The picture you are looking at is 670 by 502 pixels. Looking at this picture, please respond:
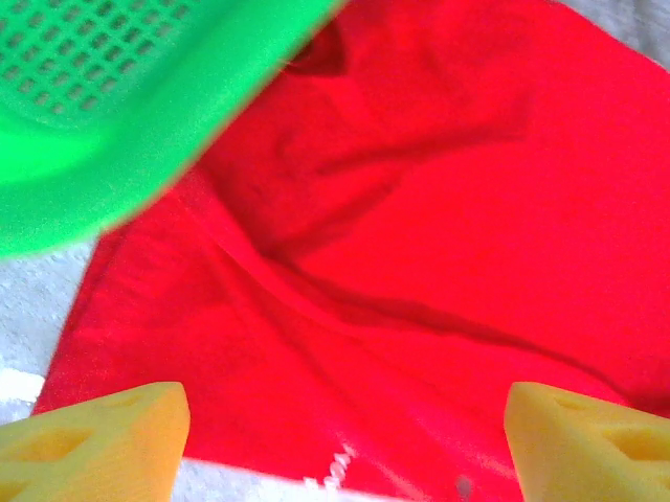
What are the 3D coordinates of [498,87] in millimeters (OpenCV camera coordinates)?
(97, -101, 251)

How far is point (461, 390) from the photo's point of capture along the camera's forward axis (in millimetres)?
268

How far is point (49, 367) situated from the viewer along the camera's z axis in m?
0.191

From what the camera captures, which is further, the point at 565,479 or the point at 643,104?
the point at 643,104

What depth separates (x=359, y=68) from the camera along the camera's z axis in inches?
8.71

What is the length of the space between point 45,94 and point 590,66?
0.313 meters

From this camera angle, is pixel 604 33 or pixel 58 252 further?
pixel 604 33

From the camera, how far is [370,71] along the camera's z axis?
223mm

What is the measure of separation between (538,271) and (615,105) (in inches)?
5.00

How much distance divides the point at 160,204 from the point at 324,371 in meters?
0.126

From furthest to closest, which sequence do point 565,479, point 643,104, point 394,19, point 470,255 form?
point 643,104, point 470,255, point 394,19, point 565,479

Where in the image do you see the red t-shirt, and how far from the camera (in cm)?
(420,241), 24.5 cm

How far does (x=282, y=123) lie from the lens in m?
0.212

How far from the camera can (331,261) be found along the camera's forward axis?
8.96 inches

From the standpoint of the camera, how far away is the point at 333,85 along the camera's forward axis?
0.715 ft

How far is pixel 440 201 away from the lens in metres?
0.245

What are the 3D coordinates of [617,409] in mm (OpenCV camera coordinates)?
(51, 29, 75)

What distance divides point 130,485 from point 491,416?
261 millimetres
